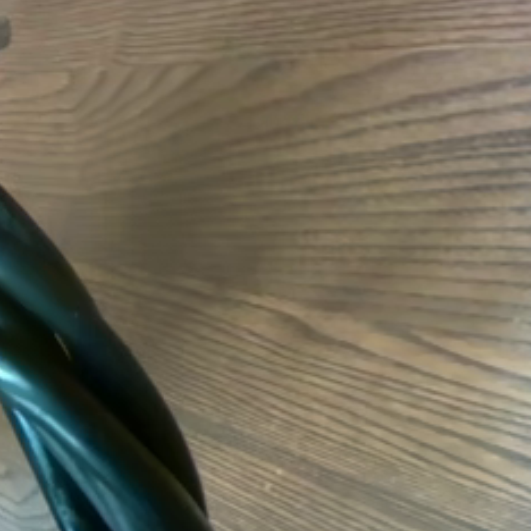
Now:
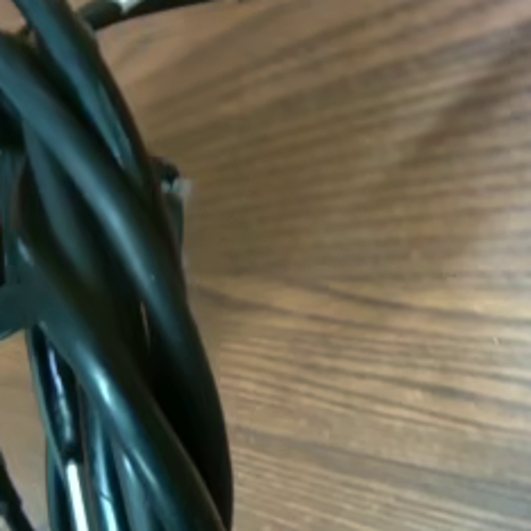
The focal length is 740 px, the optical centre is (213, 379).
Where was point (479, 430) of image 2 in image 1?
out of view
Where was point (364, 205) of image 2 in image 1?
[470, 263]
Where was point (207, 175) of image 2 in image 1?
[314, 206]
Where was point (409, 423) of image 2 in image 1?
[482, 485]
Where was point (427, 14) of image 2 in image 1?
out of view
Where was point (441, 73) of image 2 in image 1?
out of view
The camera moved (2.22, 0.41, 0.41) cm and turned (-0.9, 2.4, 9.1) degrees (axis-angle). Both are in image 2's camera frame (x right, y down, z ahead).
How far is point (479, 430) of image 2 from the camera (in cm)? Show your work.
Same point in image 1: out of view, so can't triangulate
Estimated depth ≈ 28.5 cm
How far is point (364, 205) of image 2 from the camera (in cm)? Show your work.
Same point in image 1: (470, 263)
Lens distortion: small
Without the rotation = (470, 263) rotated by (0.9, -2.4, -9.1) degrees = (414, 216)
Disparity in x = 414 − 364 = 50 px
Pixels from centre = 414 − 213 = 201 px
Depth = (focal length × move right − pixels from centre × move ahead) / disparity = (740 × 2.22 − 201 × 0.41) / 50 = (1642.8 − 82.41) / 50 = 1560.39 / 50 = 31.2 cm
